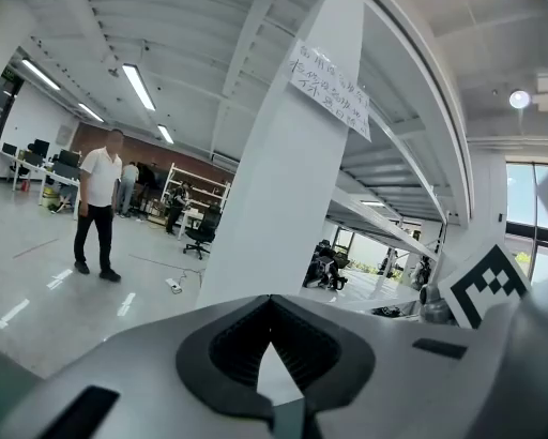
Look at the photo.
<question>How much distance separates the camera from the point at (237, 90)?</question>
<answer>The point at (237, 90) sits 76.2 in from the camera.</answer>
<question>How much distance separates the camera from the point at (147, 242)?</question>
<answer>The point at (147, 242) sits 115.8 in from the camera.</answer>
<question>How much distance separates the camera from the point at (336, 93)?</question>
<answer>The point at (336, 93) sits 13.8 in from the camera.</answer>
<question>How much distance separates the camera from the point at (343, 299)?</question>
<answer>The point at (343, 299) sits 27.1 in from the camera.</answer>
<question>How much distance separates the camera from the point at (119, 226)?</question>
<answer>The point at (119, 226) sits 119.0 in from the camera.</answer>
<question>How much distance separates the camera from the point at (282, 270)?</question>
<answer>The point at (282, 270) sits 14.4 in from the camera.</answer>
